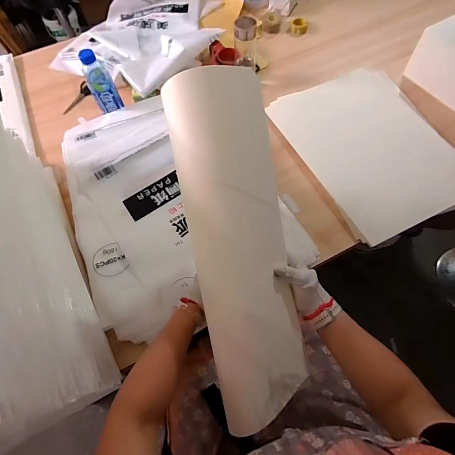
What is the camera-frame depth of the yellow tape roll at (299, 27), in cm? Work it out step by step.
Edges: (299, 18), (299, 35)
Actual size across the line of sight ≈ 6.4 cm
Size in pixels = 35 − 18 = 17 px
Focal length ≈ 290 px
Depth = focal length × actual size ÷ size in pixels = 290 × 6.4 ÷ 17 = 109.2 cm
